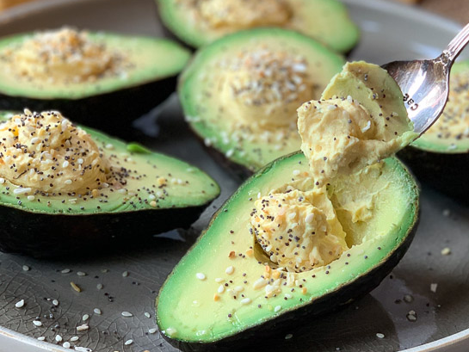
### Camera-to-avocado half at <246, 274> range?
around 47.5 cm

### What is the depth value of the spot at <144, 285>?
around 50.3 cm

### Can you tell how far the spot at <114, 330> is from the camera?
around 48.6 cm

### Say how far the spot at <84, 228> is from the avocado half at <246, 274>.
around 7.0 cm

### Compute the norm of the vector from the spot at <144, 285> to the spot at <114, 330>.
around 2.5 cm

